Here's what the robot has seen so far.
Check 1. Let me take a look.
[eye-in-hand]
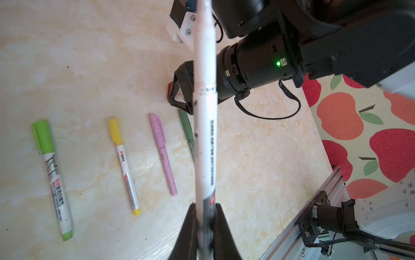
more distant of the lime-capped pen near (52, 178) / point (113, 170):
point (113, 170)
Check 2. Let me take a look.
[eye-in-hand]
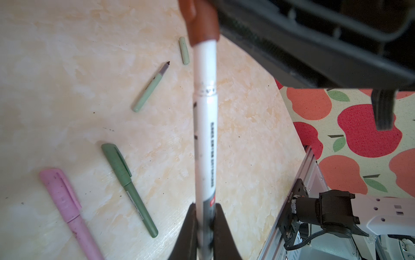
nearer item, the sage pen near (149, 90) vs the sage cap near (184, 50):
the sage pen
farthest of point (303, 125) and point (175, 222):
point (303, 125)
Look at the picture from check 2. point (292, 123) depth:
58.2 centimeters
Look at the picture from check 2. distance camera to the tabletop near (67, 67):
19.4 centimeters
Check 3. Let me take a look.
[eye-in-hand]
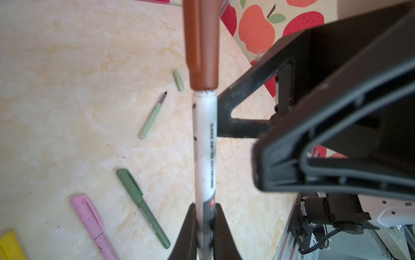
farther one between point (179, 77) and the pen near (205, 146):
point (179, 77)
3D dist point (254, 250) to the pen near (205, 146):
35.9 centimeters
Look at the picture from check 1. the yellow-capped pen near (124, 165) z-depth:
21.9 centimeters
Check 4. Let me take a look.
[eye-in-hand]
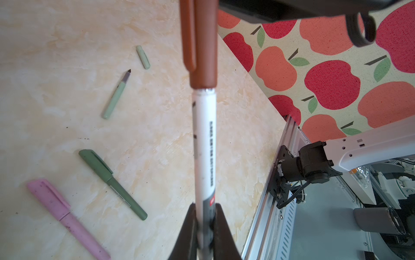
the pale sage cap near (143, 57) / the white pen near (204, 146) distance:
36.2 centimeters
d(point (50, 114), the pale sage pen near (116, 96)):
9.4 centimeters
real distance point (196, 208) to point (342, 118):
75.2 centimeters
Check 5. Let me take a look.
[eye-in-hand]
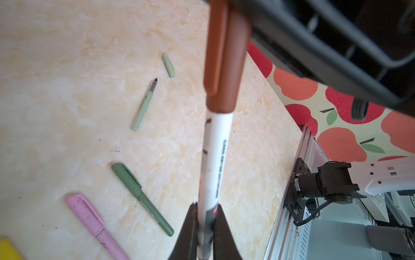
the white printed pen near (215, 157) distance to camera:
6.2 centimeters
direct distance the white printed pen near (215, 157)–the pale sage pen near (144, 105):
25.1 centimeters
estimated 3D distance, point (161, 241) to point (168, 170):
10.0 centimeters
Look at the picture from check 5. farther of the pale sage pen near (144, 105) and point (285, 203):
point (285, 203)
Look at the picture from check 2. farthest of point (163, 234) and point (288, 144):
point (288, 144)
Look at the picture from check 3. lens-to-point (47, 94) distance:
22.6 centimeters
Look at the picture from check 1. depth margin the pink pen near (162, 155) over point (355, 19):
15.8 centimeters
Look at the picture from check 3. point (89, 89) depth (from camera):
26.0 centimeters
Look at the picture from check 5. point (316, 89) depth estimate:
57.8 centimeters
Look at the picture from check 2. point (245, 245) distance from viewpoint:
30.1 centimeters
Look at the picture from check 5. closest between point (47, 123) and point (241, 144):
point (47, 123)
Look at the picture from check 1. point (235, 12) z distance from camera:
12.2 centimeters
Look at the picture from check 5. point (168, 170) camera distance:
26.9 centimeters
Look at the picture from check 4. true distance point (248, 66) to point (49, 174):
71.2 centimeters
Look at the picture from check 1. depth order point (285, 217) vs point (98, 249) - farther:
point (285, 217)
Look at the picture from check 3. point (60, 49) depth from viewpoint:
26.0 centimeters
